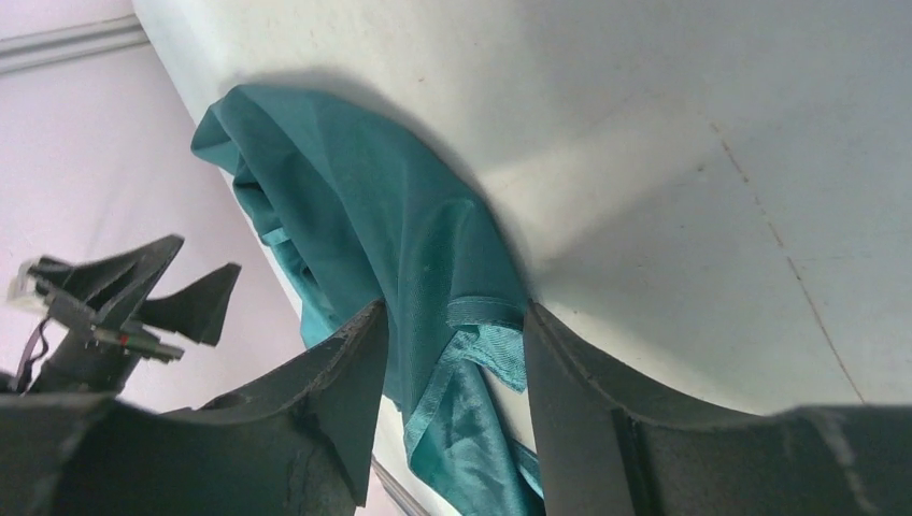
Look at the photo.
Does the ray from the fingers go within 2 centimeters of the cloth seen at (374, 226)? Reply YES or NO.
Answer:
NO
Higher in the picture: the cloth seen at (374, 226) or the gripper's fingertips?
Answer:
the cloth seen at (374, 226)
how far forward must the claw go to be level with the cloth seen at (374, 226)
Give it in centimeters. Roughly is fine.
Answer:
roughly 5 centimeters
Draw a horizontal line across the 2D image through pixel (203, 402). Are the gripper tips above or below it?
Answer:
above
